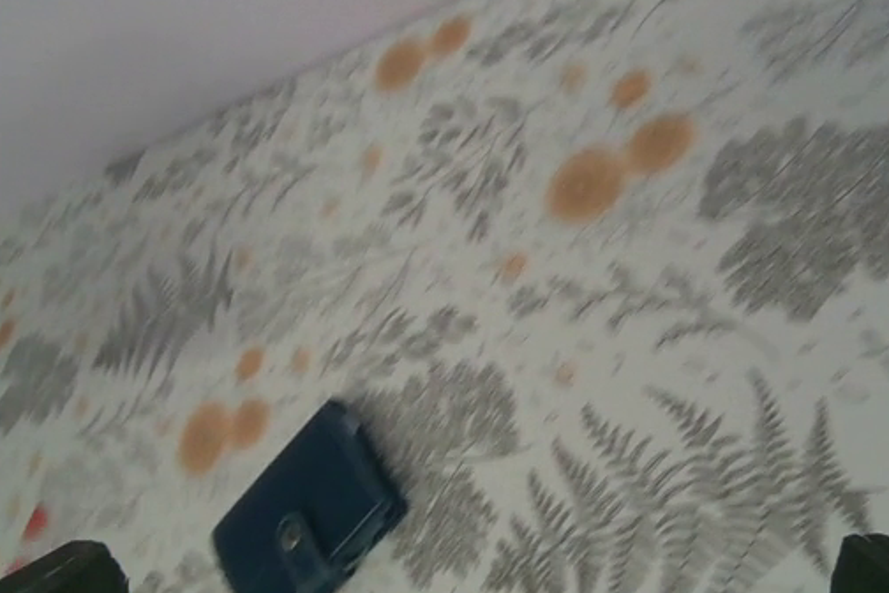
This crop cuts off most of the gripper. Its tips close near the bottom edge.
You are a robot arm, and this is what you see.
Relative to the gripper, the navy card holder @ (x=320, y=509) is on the left.
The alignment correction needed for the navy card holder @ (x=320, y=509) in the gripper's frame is 0.081 metres left and 0.174 metres down.
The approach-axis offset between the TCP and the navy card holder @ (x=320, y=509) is 0.216 metres.
